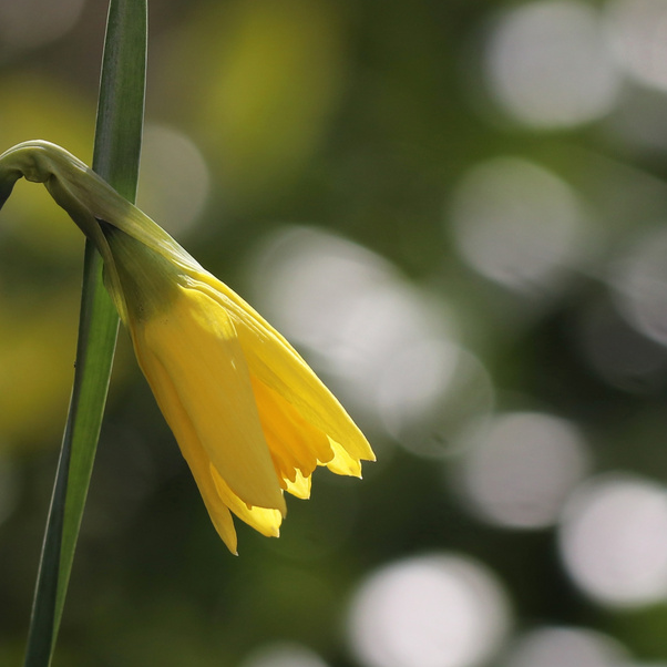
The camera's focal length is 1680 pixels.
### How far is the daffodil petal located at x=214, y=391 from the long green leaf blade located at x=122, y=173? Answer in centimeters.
3.5

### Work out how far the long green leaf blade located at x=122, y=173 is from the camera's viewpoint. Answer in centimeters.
22.2

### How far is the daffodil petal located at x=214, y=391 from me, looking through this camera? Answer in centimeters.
20.8

